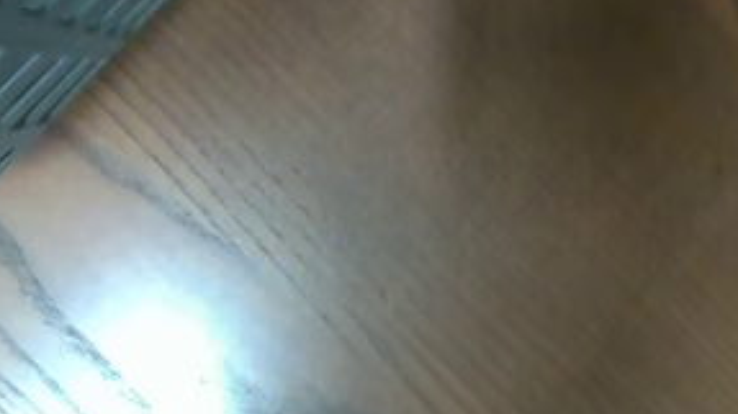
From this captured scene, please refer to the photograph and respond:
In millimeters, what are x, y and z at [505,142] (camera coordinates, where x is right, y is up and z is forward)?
(50, 23, 306)

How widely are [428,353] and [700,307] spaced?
0.346ft

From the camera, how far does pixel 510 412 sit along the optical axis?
0.315 m

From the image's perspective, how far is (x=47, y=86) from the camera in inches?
9.55

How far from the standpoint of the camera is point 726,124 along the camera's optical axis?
306 mm

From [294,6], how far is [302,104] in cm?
3.4

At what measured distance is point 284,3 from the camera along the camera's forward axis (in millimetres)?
302

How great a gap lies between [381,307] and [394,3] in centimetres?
11.0

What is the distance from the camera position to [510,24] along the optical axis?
303 mm

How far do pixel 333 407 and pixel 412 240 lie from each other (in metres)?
0.070

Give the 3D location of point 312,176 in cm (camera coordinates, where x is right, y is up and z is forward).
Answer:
(-2.0, 1.1, 30.6)

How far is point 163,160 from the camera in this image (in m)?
0.305

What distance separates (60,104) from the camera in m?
0.281

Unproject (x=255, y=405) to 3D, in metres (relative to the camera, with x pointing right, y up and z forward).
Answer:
(-0.043, -0.075, 0.313)

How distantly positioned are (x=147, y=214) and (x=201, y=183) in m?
0.023

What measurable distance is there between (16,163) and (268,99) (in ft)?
0.306

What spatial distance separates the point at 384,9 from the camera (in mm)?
302

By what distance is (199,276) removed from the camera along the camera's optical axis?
0.309 metres
